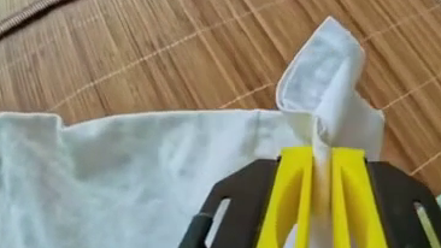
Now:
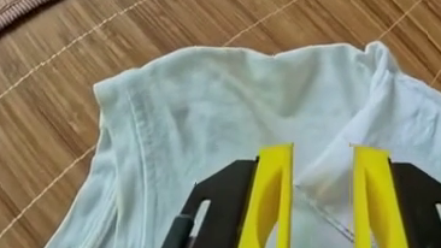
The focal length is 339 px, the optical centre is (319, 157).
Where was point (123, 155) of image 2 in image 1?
out of view
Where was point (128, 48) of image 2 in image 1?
[0, 99]
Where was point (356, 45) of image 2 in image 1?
[190, 110]
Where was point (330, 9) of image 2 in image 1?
[181, 67]
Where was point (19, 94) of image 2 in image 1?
out of view
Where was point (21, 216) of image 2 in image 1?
out of view
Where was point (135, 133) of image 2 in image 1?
out of view
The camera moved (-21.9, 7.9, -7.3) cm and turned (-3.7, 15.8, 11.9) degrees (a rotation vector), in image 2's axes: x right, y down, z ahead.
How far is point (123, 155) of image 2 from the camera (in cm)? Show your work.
In image 1: out of view, so can't triangulate
Depth by eye ≈ 18.5 cm
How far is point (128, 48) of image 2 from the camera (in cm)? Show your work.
In image 1: (0, 99)
Lens distortion: too large to triangulate
Depth by eye ≈ 21.0 cm
